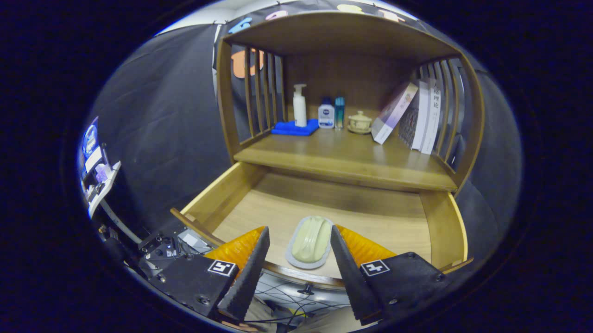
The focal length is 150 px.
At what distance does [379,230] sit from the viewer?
0.898ft

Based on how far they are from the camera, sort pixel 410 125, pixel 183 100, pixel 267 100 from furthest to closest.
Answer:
pixel 183 100 > pixel 267 100 > pixel 410 125

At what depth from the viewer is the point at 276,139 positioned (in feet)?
1.429

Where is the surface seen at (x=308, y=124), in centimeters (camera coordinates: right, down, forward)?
(2.9, -20.4, 53.0)

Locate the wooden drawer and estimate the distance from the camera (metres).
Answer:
(222,194), 0.306 metres

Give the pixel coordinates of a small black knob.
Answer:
(305, 290)

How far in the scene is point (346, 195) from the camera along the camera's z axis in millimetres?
379

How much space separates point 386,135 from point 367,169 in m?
0.182

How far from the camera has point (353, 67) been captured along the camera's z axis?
0.384 m

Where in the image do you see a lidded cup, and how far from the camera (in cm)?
(360,123), 44.1 cm

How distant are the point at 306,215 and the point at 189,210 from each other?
25.0 cm

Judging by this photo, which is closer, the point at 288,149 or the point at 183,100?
the point at 288,149

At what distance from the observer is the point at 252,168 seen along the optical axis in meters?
0.405

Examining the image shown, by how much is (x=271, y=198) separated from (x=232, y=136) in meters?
0.206

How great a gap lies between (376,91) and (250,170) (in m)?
0.521

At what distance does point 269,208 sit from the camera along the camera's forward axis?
0.352 meters

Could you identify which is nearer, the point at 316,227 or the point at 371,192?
the point at 316,227

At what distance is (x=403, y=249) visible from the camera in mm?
217

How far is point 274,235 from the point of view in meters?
0.284

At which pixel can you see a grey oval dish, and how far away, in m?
(298, 263), 0.219 m

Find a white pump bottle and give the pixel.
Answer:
(299, 106)

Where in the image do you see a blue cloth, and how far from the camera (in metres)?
[293,128], 0.468 metres

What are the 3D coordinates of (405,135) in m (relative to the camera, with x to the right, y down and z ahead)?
(0.349, -0.143, 0.404)
